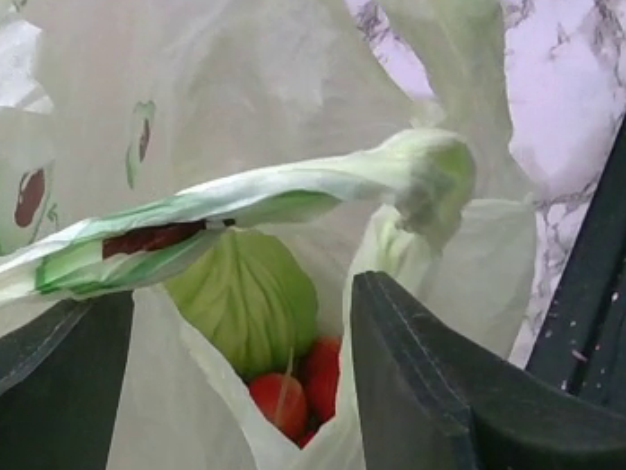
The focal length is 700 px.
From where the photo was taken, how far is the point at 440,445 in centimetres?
7.9

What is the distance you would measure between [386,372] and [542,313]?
36.4 cm

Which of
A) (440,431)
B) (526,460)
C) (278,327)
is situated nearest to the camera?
(526,460)

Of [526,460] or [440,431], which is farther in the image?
[440,431]

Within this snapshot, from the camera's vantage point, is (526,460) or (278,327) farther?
(278,327)

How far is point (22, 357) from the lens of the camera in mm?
93

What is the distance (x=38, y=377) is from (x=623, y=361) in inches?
15.98

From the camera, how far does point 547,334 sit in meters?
0.440

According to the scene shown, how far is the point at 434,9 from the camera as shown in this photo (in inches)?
6.58

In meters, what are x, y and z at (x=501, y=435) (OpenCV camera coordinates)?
(0.017, 0.018, 0.064)

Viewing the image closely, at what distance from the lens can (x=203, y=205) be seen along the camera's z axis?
0.119m

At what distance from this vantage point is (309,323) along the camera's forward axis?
412mm

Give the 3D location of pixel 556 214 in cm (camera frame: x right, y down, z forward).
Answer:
(16.0, -1.4, 47.1)

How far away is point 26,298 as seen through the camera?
119 mm

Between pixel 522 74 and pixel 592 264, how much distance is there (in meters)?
0.153

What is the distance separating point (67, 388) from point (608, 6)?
540 millimetres

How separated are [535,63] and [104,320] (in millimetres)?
467

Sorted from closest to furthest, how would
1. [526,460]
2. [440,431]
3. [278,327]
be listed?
[526,460], [440,431], [278,327]

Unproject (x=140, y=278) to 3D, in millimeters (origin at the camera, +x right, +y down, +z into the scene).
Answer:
(-30, 8, 122)

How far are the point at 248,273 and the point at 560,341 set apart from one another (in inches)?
7.75

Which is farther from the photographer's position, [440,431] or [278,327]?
[278,327]

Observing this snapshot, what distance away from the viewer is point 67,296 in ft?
0.388

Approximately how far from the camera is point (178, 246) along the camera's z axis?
0.400 feet
